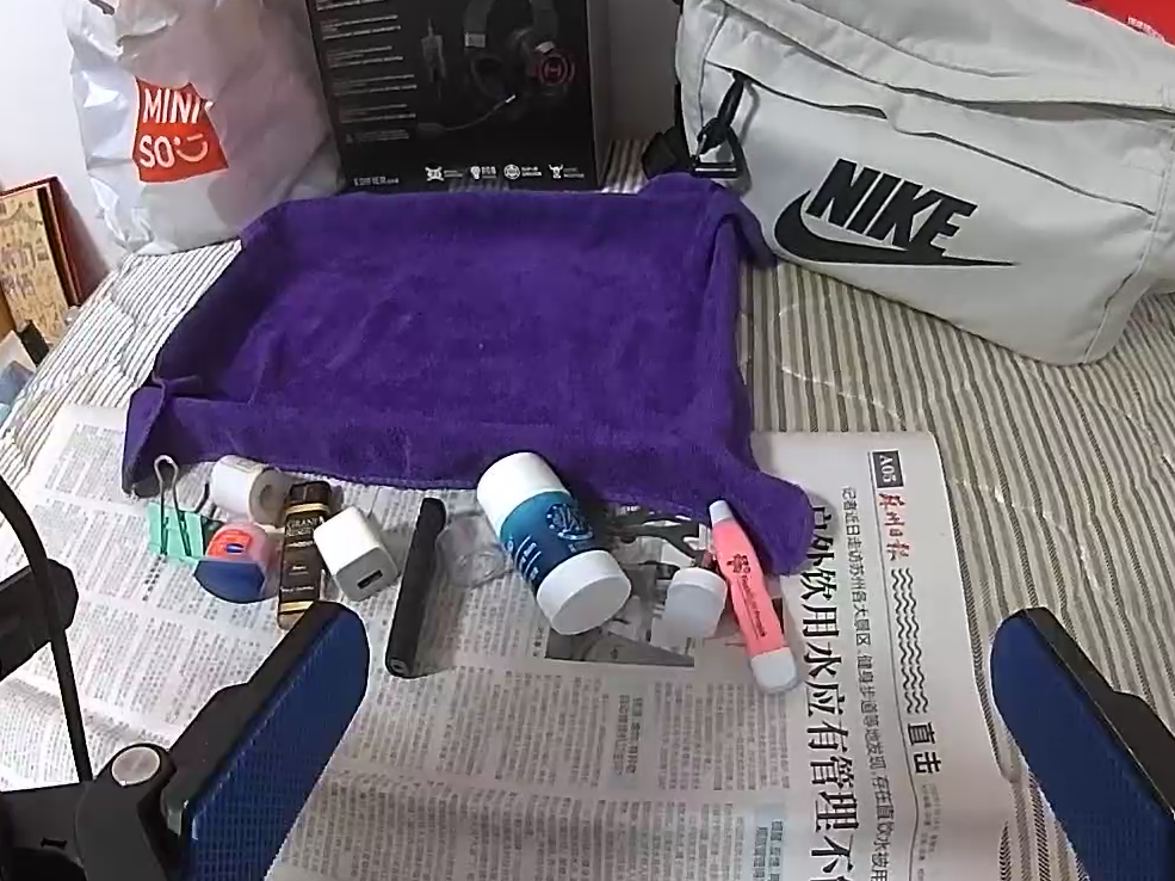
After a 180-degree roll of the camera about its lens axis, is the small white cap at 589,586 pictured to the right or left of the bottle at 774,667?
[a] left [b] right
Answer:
b
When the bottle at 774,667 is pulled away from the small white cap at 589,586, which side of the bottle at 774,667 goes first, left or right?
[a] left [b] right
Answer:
b
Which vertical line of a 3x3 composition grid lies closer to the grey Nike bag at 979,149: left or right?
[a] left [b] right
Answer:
b
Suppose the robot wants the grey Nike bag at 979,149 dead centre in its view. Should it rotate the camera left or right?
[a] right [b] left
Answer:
a
